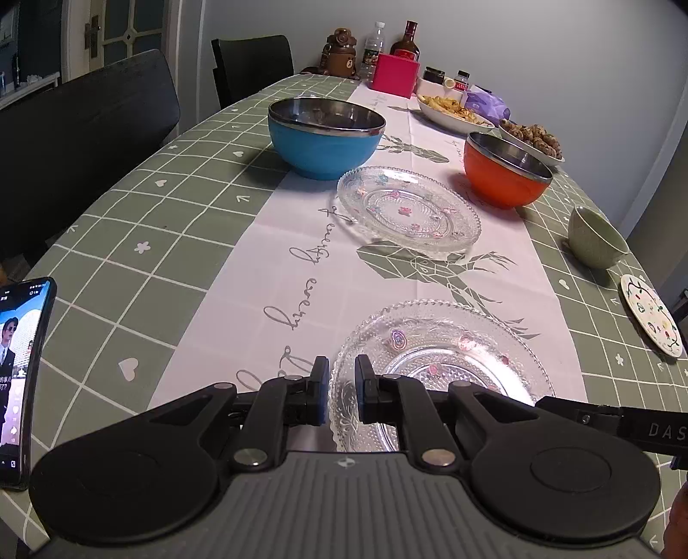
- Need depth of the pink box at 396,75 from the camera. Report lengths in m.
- Close to 0.749 meters.
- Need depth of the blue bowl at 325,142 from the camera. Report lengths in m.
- Close to 0.279 meters.
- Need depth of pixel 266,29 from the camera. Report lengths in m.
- Close to 0.843 meters.
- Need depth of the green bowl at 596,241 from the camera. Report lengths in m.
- Close to 0.293 meters.
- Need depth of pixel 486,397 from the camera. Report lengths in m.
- Close to 0.088 meters.
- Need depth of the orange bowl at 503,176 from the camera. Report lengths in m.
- Close to 0.329 meters.
